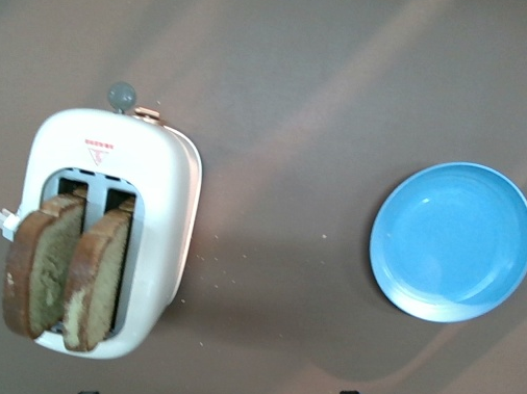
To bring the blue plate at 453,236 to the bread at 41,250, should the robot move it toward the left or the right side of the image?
Left.
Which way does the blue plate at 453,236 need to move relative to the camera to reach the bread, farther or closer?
Closer.
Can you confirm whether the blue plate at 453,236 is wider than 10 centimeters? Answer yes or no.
Yes.
